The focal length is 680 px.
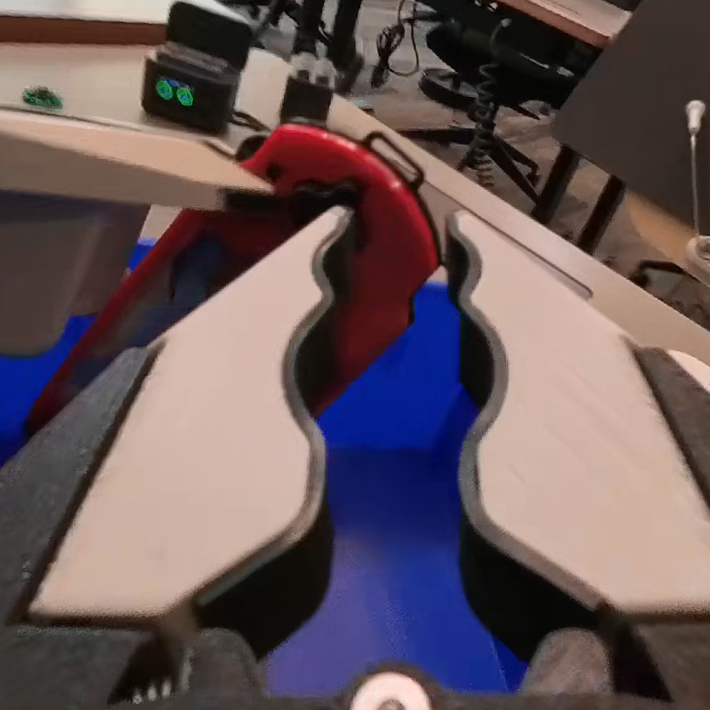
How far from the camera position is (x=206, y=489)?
7.9cm

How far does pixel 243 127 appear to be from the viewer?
0.622m

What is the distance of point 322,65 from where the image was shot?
2.231ft

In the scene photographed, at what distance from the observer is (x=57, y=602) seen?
0.228 ft

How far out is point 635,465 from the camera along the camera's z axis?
78 mm

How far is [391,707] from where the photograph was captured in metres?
0.057

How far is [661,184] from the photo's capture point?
0.379 metres

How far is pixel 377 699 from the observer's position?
0.189 feet
